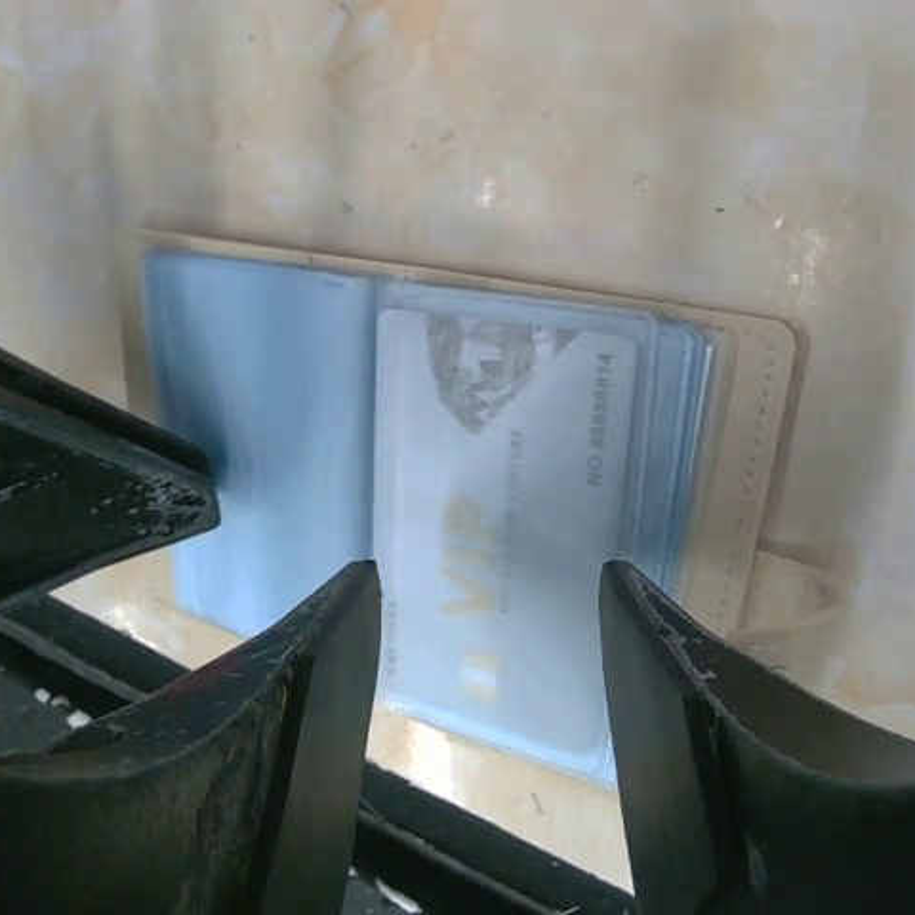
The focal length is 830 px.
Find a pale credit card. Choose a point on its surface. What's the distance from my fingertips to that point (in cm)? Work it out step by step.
Where the fingertips would meet: pixel (489, 577), depth ~ 14.9 cm
Pale credit card: pixel (502, 395), depth ~ 16.3 cm
Ahead = object depth - fingertip depth = 16.3 - 14.9 = 1.4 cm
Right of the fingertips ~ 0.2 cm
Down from the fingertips ~ -3.4 cm
Distance = sqrt(ahead**2 + right**2 + down**2) = sqrt(1.4**2 + 0.2**2 + (-3.4)**2) = 3.7 cm
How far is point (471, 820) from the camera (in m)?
0.201
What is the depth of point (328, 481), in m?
0.186
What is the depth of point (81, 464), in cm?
16.9
